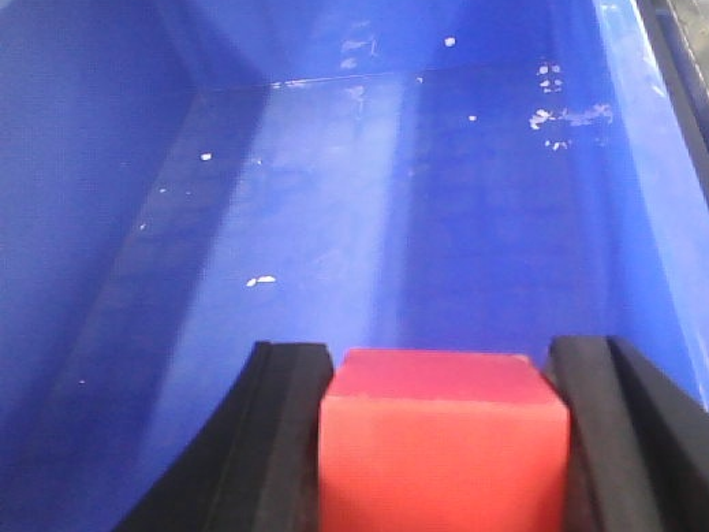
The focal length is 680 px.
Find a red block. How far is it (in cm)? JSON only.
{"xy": [444, 445], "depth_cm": 8.7}
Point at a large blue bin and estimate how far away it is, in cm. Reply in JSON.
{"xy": [350, 122], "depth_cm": 54.9}
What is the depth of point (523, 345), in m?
0.38
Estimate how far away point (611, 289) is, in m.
0.33
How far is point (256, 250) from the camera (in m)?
0.46
